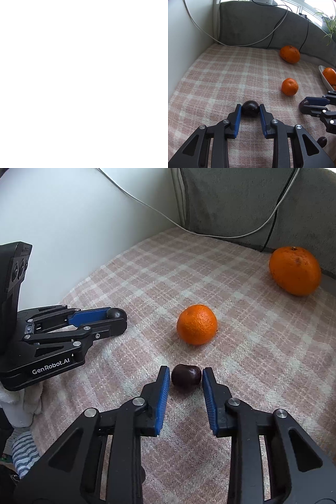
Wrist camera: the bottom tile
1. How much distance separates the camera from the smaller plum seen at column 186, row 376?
The z-distance from the camera to the smaller plum seen at column 186, row 376 is 0.117 m.
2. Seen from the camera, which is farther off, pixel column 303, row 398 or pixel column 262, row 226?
Out of pixel column 303, row 398 and pixel column 262, row 226, the one further from the camera is pixel column 262, row 226.
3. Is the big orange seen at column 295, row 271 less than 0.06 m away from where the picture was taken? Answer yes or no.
No
